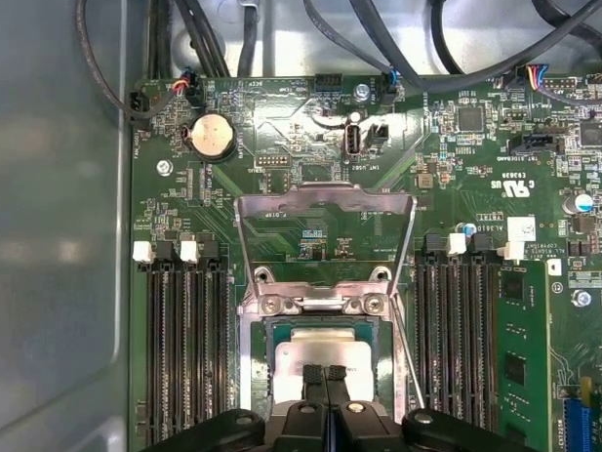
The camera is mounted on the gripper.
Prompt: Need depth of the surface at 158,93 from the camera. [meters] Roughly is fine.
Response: Roughly 0.19 m

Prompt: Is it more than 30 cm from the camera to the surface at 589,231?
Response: No

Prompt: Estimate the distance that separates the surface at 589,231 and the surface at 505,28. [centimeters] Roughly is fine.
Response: Roughly 11 cm

